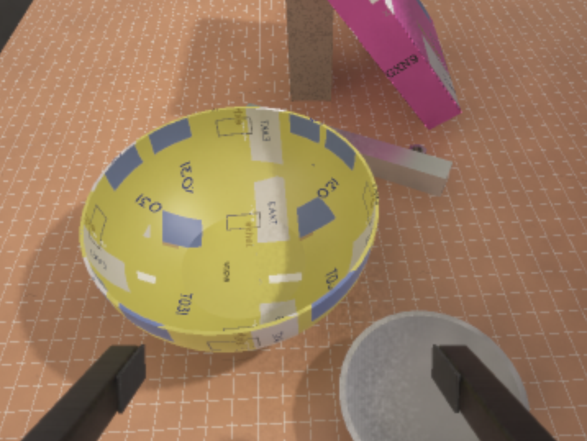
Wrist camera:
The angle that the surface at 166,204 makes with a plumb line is 43°.
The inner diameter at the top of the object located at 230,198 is 156 mm.
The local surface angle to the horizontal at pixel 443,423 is 0°.
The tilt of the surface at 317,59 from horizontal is 90°.
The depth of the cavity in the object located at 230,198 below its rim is 61 mm.
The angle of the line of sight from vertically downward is 39°.
